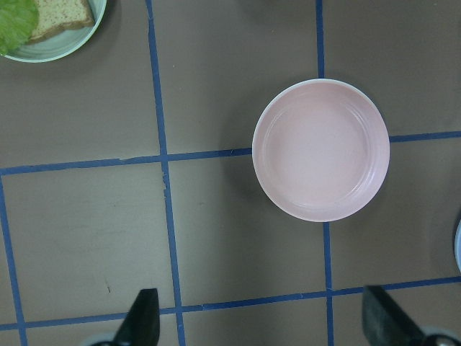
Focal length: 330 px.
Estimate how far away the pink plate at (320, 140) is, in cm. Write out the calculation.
True span ≈ 20.8 cm
Edges: (320, 79), (320, 220)
Span in the image = 220 - 79 = 141 px
Depth = focal length · true span / span in the image = 330 · 20.8 / 141 = 48.7 cm
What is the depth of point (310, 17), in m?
0.489
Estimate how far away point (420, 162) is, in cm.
52.7
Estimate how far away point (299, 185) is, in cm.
51.3
